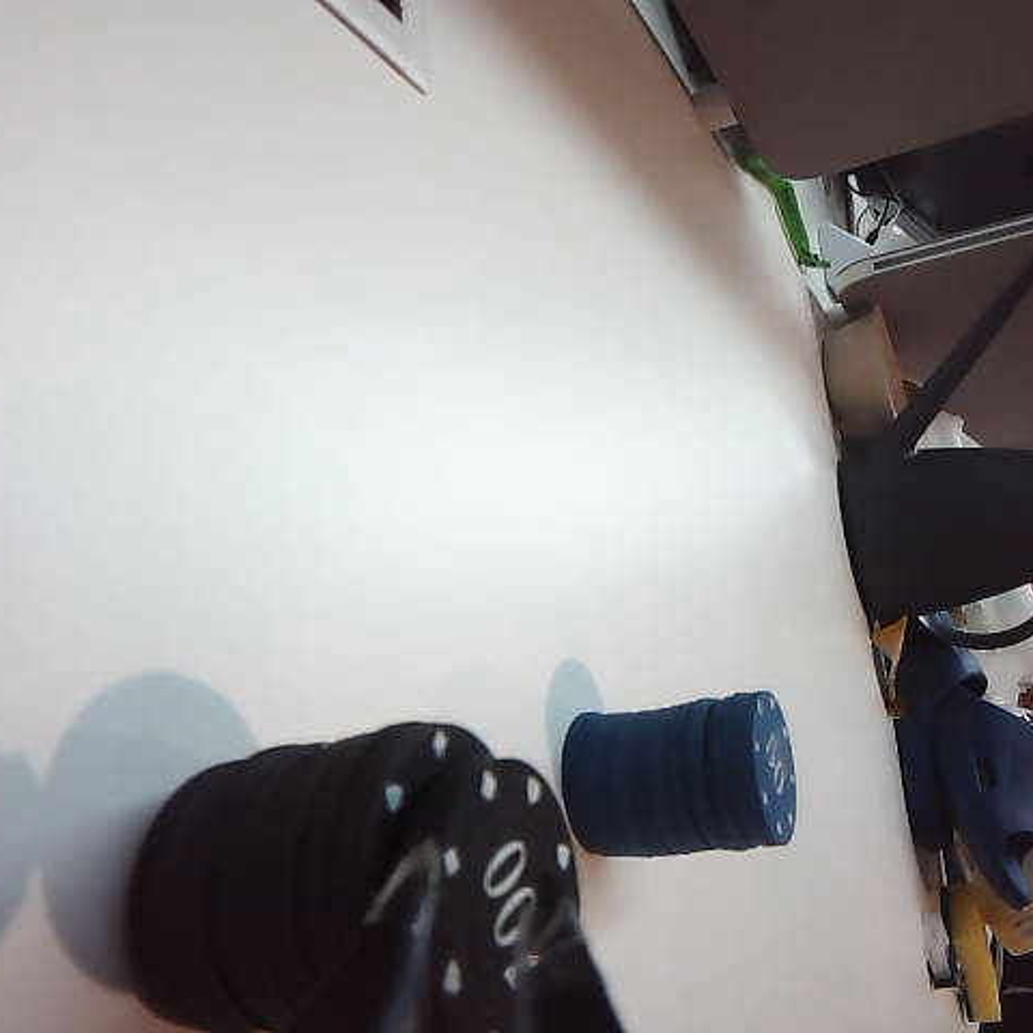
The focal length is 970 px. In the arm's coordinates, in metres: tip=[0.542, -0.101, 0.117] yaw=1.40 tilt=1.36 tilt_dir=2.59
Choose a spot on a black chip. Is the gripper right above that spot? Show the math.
Black chip: pixel (489, 831)
Going straight down, the gripper lands at: (27, 972)
Offset right in the image: about 0.021 m
Offset up in the image: about 0.016 m
Image right, in the arm's axes = (cos(yaw), sin(yaw)) = (cos(1.40), sin(1.40)) = (0.170, 0.985)
Image up, in the arm's axes = (-sin(yaw), cos(yaw)) = (-0.985, 0.170)
Move = offset right * image right + offset up * image up = 0.021 * (0.170, 0.985) + 0.016 * (-0.985, 0.170) = (-0.012, 0.023) m
New position = tip + move = (0.542, -0.101) + (-0.012, 0.023) = (0.530, -0.078) m
Length of the move = sqrt((-0.012)^2 + 0.023^2) = 0.026 m
Lined up (within 0.02 m)? 0.026 >= 0.02, so no
